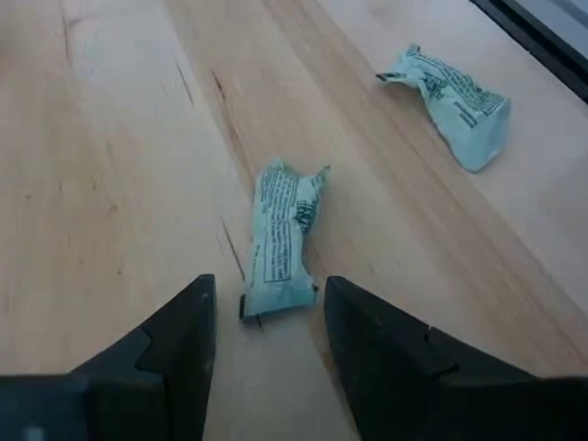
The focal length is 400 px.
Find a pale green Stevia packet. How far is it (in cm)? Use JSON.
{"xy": [286, 207], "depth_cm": 11.2}
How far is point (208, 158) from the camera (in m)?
0.136
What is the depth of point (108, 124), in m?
0.143
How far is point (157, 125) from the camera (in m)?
0.143
